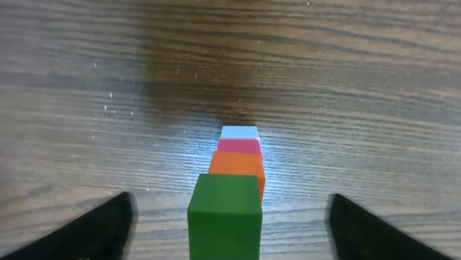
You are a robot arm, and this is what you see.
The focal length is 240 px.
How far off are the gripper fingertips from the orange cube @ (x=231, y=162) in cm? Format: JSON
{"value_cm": 2.3}
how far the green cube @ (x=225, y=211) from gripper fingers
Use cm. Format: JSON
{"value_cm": 1.7}
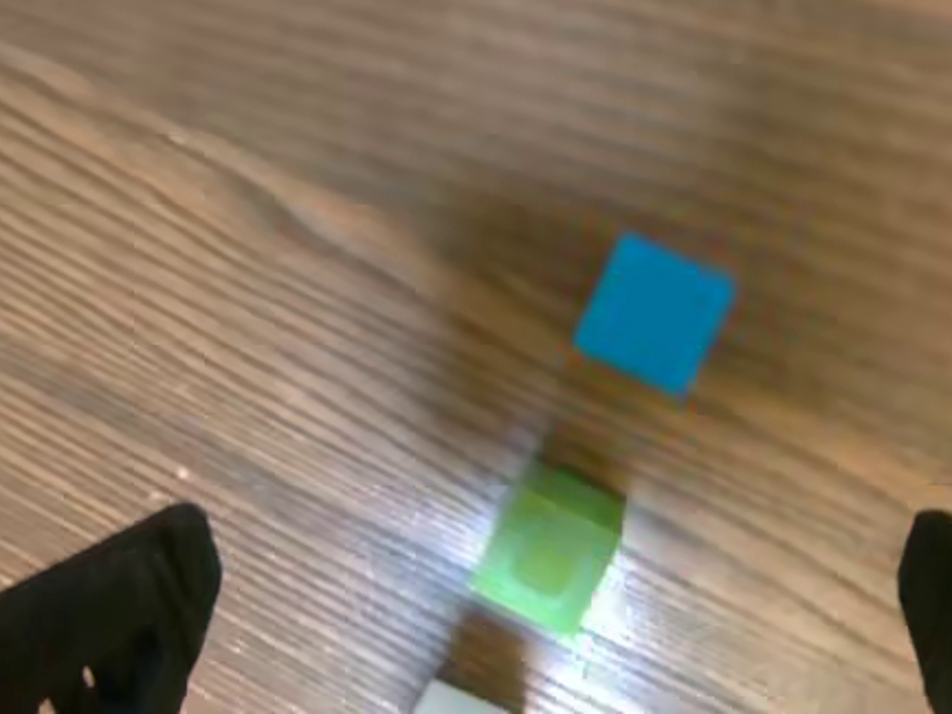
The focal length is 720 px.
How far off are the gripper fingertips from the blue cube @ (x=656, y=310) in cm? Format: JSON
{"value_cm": 6.4}
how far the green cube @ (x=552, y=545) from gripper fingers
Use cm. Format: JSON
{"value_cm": 5.5}
